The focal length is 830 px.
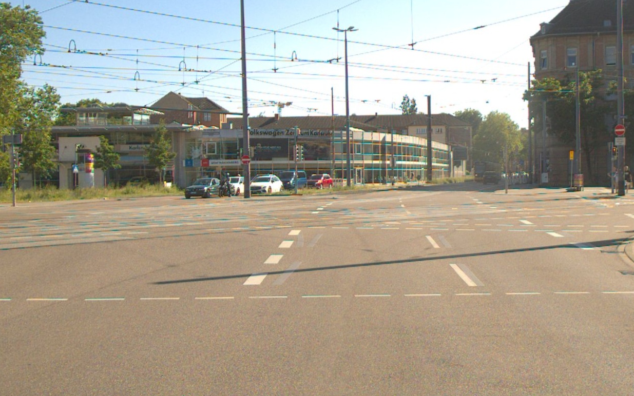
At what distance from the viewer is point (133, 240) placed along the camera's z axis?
64.7 ft

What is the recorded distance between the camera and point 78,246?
726 inches

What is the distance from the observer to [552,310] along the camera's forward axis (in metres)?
9.70

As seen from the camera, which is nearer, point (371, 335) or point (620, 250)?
point (371, 335)

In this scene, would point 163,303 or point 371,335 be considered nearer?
point 371,335

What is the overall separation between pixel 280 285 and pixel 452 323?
3.88 m

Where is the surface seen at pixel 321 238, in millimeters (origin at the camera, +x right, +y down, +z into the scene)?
(100, 932, 20100)

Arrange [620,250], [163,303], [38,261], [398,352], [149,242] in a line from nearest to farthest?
[398,352] → [163,303] → [38,261] → [620,250] → [149,242]

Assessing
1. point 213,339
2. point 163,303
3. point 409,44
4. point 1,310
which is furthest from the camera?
point 409,44

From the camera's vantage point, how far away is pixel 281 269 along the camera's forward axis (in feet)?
46.4

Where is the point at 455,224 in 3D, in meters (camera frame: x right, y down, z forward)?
(4.06, 0.75, 24.21)

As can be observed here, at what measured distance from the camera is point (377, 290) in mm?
11555

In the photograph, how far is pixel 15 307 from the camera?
1024 cm

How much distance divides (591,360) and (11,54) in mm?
76186

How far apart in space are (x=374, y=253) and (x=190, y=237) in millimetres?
5502

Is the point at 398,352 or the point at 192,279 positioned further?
the point at 192,279

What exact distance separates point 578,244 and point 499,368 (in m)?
12.5

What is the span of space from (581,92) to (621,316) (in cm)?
7193

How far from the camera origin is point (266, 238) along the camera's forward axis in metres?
20.1

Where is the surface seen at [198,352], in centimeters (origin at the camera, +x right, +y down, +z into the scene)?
(-104, 129, 741)

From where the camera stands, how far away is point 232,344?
777 cm

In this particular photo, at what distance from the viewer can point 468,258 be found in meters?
15.7

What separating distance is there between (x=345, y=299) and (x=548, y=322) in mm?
2805
